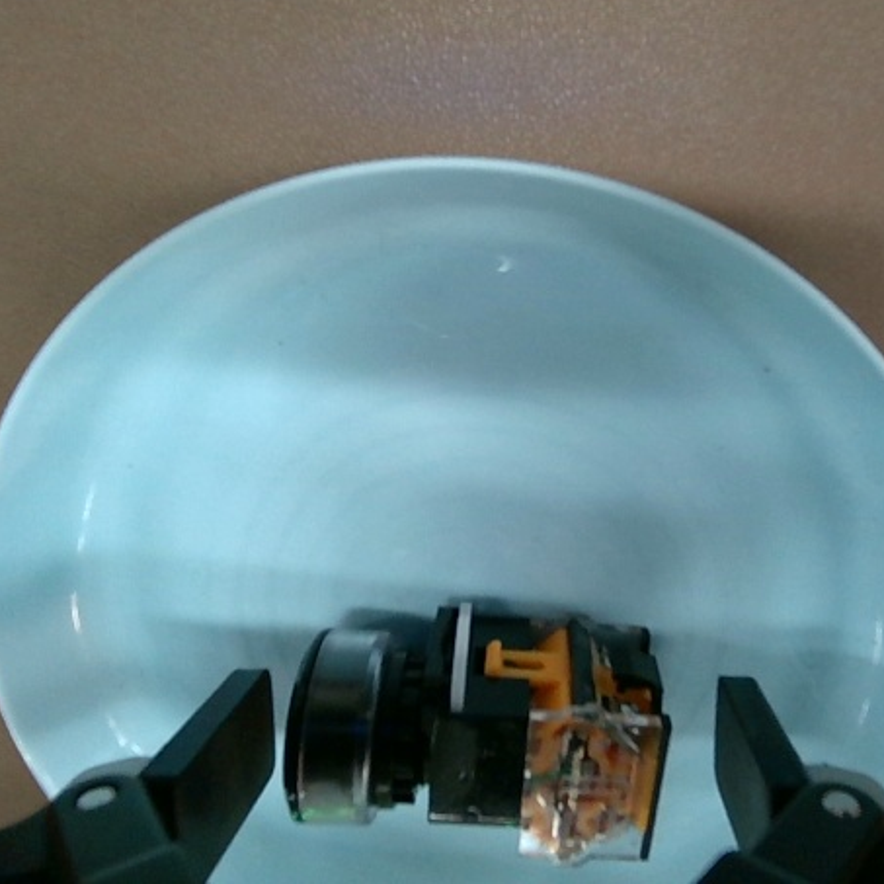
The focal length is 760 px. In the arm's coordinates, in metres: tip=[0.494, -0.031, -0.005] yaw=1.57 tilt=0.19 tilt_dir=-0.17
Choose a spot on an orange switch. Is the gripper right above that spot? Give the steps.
Orange switch: at (479, 736)
Going straight down, the gripper lands at: (501, 693)
Error right in the image: about -0.001 m
Error up in the image: about 0.015 m, after correcting for the viewing angle (in raw pixels, the point is below the landing spot)
Image right, in the arm's axes = (cos(yaw), sin(yaw)) = (cos(1.57), sin(1.57)) = (0.001, 1.000)
Image up, in the arm's axes = (-sin(yaw), cos(yaw)) = (-1.000, 0.001)
Move = error right * image right + error up * image up = -0.001 * (0.001, 1.000) + 0.015 * (-1.000, 0.001) = (-0.015, -0.001) m
Goal = tip + move = (0.494, -0.031) + (-0.015, -0.001) = (0.479, -0.032) m
Length of the move = sqrt((-0.015)^2 + (-0.001)^2) = 0.015 m
Lined up (within 0.02 m)? 0.015 < 0.02, so yes
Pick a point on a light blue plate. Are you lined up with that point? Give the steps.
Light blue plate: at (467, 397)
Going straight down, the gripper lands at: (501, 693)
Error right in the image: about -0.004 m
Error up in the image: about 0.067 m
Image right, in the arm's axes = (cos(yaw), sin(yaw)) = (cos(1.57), sin(1.57)) = (0.001, 1.000)
Image up, in the arm's axes = (-sin(yaw), cos(yaw)) = (-1.000, 0.001)
Move = error right * image right + error up * image up = -0.004 * (0.001, 1.000) + 0.067 * (-1.000, 0.001) = (-0.067, -0.004) m
Goal = tip + move = (0.494, -0.031) + (-0.067, -0.004) = (0.427, -0.035) m
Length of the move = sqrt((-0.067)^2 + (-0.004)^2) = 0.067 m
Lined up (within 0.02 m)? 0.067 >= 0.02, so no
